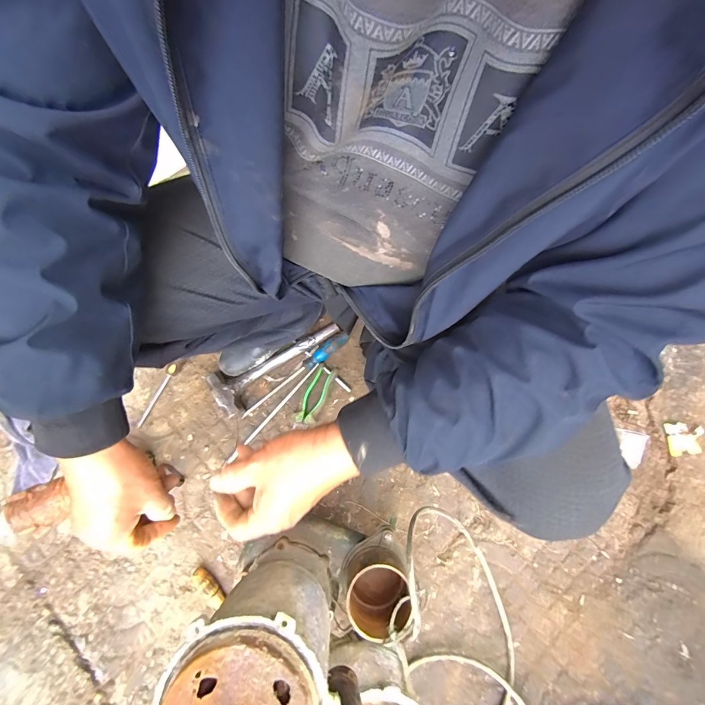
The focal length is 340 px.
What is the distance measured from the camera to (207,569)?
67.2cm

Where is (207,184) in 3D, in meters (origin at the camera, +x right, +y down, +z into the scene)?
(-0.092, -0.107, 0.217)

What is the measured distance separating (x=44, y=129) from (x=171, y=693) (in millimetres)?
456

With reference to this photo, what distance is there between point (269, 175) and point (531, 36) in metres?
0.150

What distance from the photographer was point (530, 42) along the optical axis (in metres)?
0.152

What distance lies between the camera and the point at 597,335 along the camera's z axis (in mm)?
234

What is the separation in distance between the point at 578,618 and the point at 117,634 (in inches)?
34.92

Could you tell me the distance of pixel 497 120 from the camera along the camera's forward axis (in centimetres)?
18.3

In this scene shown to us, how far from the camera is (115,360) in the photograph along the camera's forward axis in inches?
11.47

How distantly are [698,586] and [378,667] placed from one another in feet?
2.207

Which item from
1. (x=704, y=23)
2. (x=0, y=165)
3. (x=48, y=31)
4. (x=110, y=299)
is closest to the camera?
(x=704, y=23)

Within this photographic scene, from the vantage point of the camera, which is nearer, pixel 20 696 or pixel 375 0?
pixel 375 0

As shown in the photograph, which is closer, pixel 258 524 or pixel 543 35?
pixel 543 35

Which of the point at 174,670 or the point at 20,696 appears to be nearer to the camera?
the point at 174,670

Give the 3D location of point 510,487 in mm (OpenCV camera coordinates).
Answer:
(144, 123, 310)

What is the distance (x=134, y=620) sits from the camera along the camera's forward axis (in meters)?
0.656

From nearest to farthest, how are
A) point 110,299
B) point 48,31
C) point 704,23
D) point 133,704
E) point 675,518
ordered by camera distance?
point 704,23
point 48,31
point 110,299
point 133,704
point 675,518

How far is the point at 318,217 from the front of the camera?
11.08 inches

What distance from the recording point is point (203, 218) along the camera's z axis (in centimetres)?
39.6

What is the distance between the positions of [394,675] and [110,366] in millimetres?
540

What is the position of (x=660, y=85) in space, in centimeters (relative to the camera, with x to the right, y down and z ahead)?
(11.9, -10.3, 13.2)

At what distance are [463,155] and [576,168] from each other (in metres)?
0.071

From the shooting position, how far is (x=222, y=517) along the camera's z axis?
1.076ft
